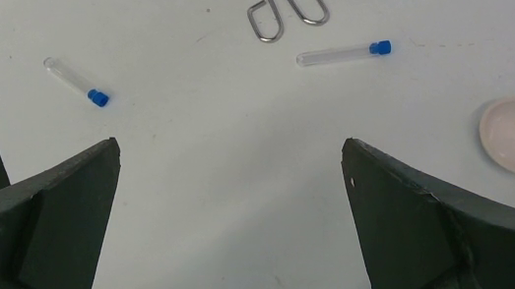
If the gripper were to line up with the dish at x=514, y=137, would it shift left or right?
Right.
How far must you still advance to be level with the dish at x=514, y=137?
Approx. 4.0 in.
